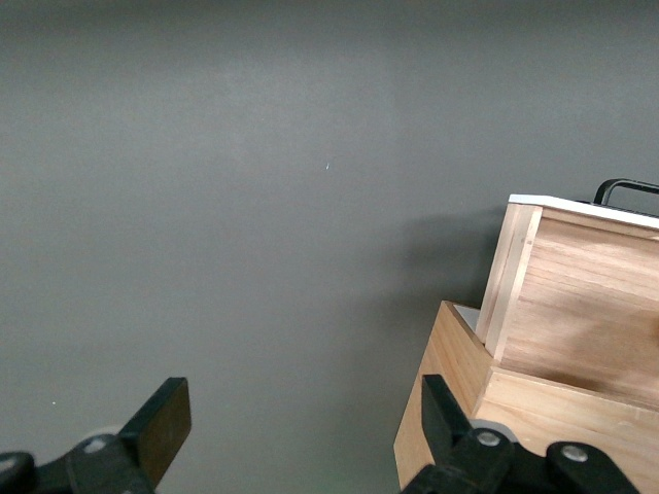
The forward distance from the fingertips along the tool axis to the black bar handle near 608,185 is 25 cm.
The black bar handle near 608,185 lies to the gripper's right.
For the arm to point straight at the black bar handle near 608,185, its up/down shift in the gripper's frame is 11 cm up.
